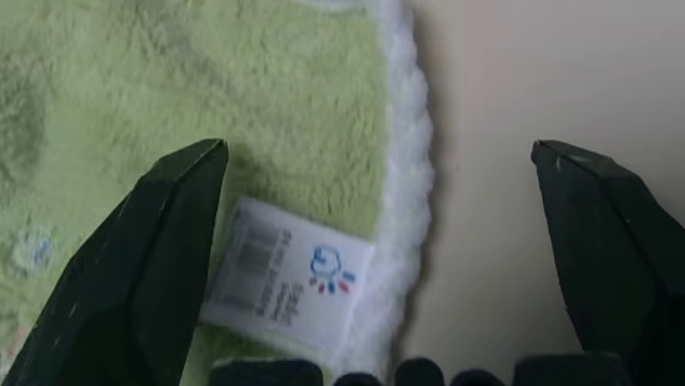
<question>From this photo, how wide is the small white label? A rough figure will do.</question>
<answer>3 centimeters</answer>
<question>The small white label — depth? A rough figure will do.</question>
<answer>13 centimeters</answer>
